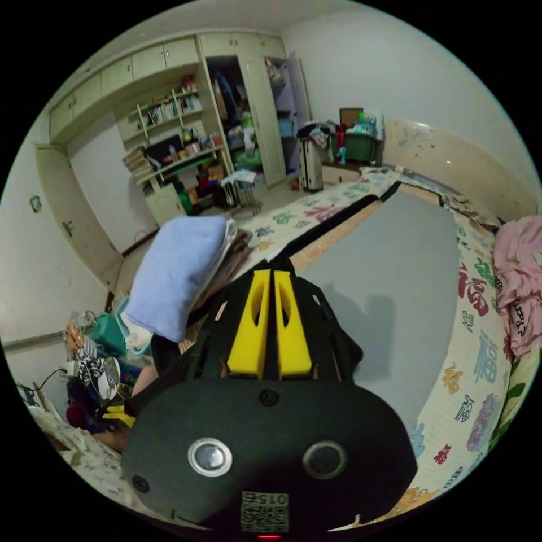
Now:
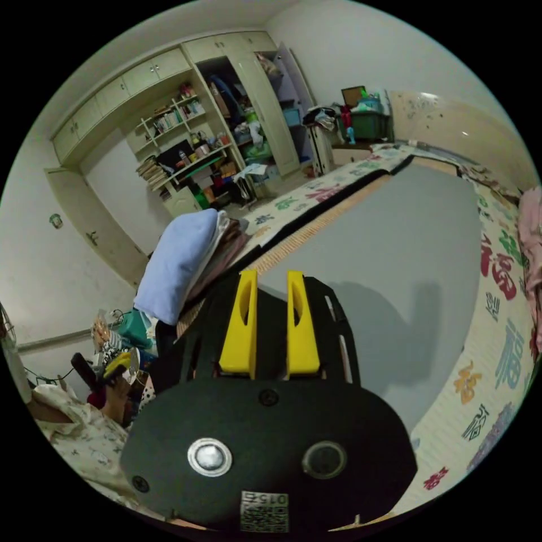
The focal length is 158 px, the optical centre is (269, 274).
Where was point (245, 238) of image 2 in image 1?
[247, 250]
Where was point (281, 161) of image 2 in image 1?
[269, 171]
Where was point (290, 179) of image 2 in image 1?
[275, 190]
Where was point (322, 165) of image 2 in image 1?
[309, 180]
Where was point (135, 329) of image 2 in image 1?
[109, 335]
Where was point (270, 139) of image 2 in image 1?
[262, 147]
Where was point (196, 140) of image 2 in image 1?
[188, 137]
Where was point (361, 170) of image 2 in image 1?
[353, 193]
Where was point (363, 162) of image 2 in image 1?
[354, 184]
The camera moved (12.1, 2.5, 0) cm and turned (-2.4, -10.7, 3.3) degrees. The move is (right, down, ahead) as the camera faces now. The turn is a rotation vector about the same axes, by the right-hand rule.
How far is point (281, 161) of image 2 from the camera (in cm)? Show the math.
Same point in image 1: (269, 171)
Lens distortion: too large to triangulate
Estimated depth ≈ 218.5 cm
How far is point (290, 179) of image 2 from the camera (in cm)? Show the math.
Same point in image 1: (275, 190)
Lens distortion: too large to triangulate
Estimated depth ≈ 244.4 cm
